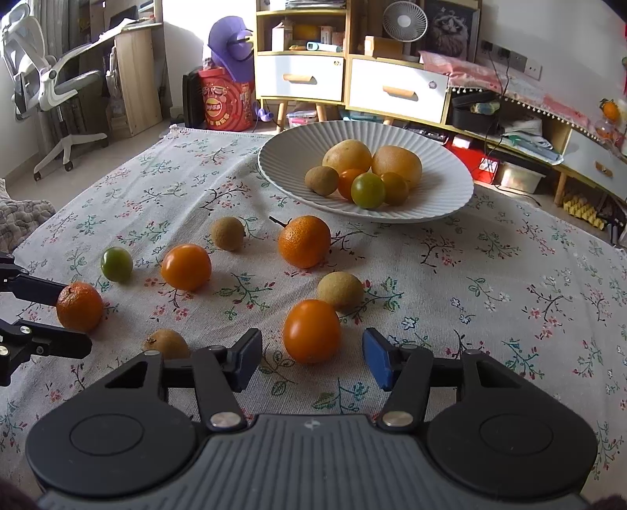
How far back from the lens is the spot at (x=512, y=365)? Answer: 14.8 cm
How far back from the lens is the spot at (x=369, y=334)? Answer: 12.0 cm
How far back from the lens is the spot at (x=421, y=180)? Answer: 27.6 cm
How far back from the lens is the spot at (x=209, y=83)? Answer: 110.0 cm
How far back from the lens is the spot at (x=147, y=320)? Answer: 16.9 cm
